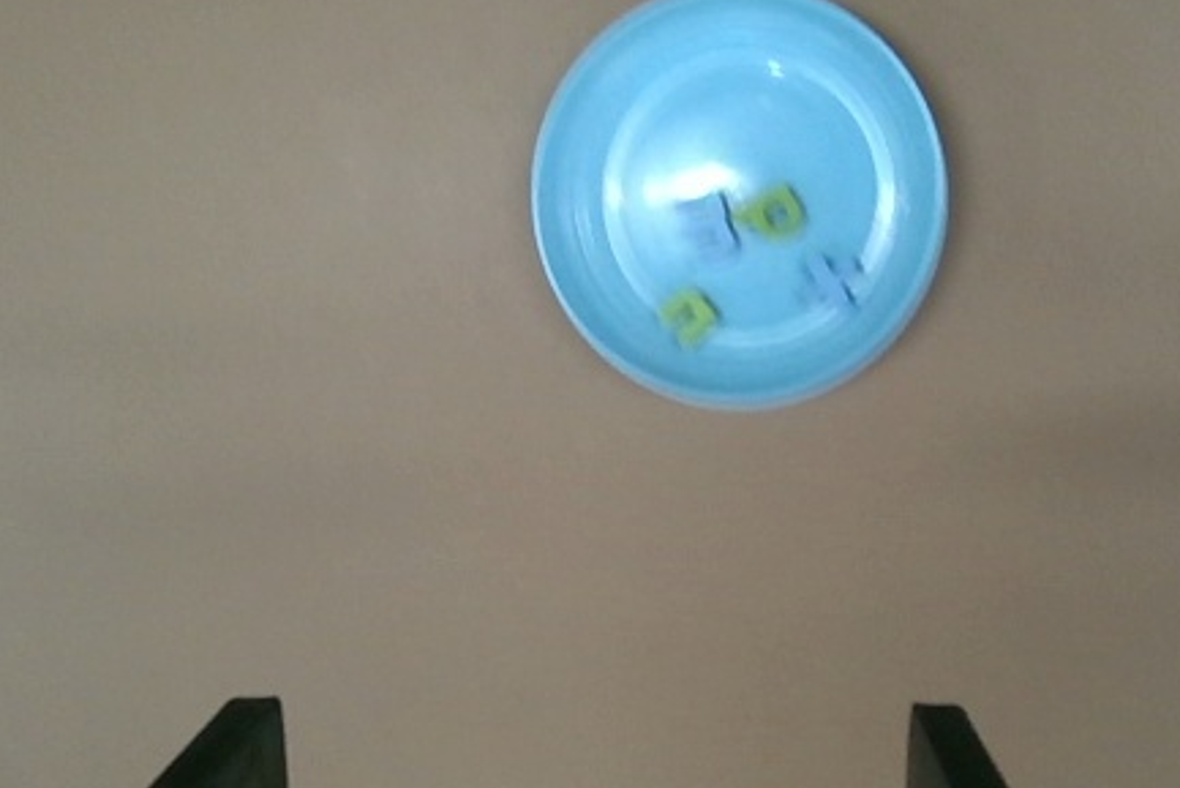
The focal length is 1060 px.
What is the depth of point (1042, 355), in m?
0.511
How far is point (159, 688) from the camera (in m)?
0.649
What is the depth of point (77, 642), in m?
0.657
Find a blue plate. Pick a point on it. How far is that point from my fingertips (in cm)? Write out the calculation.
Where the fingertips would meet: at (596, 763), depth: about 16.4 cm
Blue plate: at (737, 162), depth: about 52.3 cm
Ahead = object depth - fingertip depth = 52.3 - 16.4 = 35.9 cm
Right of the fingertips: about 4.7 cm
Down from the fingertips: about -16.2 cm
Distance = sqrt(ahead^2 + right^2 + down^2) = sqrt(35.9^2 + 4.7^2 + (-16.2)^2) = 39.7 cm
